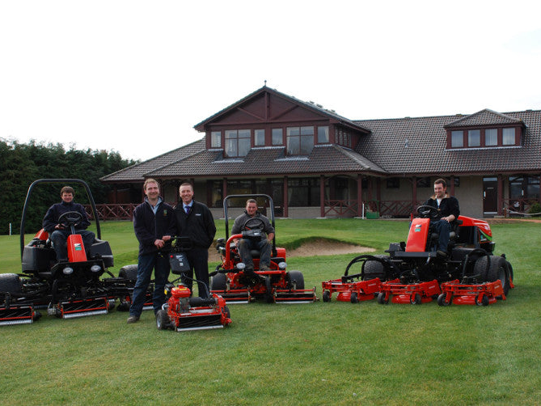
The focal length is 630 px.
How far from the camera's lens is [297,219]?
114 feet

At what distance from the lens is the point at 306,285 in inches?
513

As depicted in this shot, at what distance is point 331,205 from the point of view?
37243mm

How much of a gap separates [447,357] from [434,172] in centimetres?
3085

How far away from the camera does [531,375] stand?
5948 millimetres

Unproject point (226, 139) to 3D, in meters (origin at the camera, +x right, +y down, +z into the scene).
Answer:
(-2.78, -3.97, 39.35)

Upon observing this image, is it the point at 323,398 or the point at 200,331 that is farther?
the point at 200,331

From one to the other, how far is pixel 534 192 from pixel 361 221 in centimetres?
1151

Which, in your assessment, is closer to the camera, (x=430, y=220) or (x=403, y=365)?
(x=403, y=365)

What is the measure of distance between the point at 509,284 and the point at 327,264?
6.65 meters

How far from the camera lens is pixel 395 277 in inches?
434

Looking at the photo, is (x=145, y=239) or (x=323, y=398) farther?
(x=145, y=239)

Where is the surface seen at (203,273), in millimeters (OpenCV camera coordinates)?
(-1038, 1094, 9729)

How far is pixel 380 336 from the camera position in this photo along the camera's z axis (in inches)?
307

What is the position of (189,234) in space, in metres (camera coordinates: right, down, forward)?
(-1.24, 0.48, 9.61)

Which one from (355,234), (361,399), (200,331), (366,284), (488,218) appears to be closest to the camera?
(361,399)

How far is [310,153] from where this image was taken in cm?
3731

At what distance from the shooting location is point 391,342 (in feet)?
24.4

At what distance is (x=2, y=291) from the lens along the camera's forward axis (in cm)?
1004

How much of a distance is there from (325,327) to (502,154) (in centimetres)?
3140

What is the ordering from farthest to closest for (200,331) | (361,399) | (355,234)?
1. (355,234)
2. (200,331)
3. (361,399)

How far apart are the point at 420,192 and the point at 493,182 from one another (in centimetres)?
427

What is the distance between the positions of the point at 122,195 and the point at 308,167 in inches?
665
